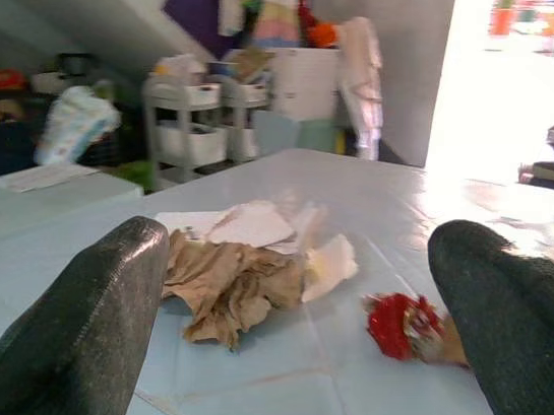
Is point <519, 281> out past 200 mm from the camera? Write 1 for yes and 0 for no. 0
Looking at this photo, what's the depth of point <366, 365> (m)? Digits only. 0.299
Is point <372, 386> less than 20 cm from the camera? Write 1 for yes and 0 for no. 0
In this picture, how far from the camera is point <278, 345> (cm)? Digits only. 31.4
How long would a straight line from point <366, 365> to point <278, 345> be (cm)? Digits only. 6.6
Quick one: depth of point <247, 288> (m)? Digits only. 0.347
